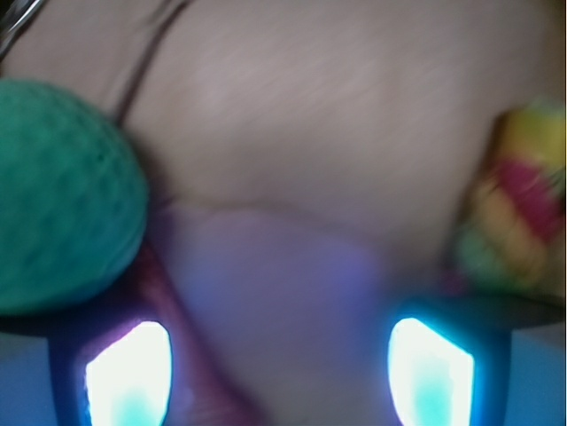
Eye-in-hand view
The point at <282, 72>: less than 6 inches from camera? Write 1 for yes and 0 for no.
1
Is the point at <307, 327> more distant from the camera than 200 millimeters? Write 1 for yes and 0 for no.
0
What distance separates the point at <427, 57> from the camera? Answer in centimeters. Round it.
6
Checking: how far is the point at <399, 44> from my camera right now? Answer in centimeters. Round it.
6
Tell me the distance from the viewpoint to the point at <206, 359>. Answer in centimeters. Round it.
8
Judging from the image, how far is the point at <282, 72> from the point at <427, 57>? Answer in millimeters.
34
